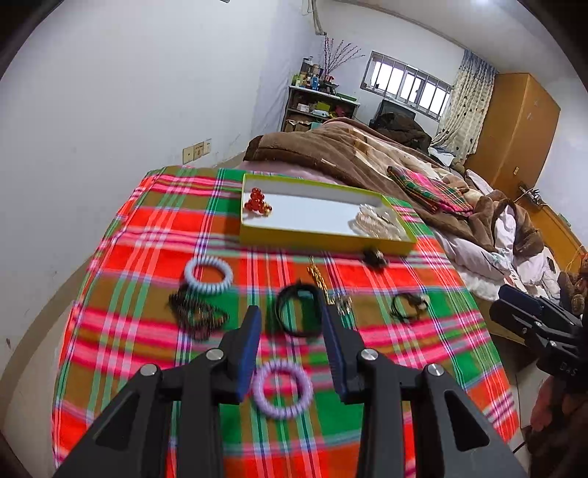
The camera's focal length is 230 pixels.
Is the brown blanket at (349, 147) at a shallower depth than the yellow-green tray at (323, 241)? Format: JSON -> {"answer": false}
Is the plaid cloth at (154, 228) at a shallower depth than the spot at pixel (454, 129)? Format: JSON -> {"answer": true}
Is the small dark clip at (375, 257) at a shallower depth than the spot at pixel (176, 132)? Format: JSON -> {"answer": true}
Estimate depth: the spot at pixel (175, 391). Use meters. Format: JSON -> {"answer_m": 0.063}
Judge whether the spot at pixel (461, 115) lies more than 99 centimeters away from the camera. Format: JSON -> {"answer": true}
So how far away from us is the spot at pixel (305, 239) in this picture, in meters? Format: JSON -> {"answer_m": 0.283}
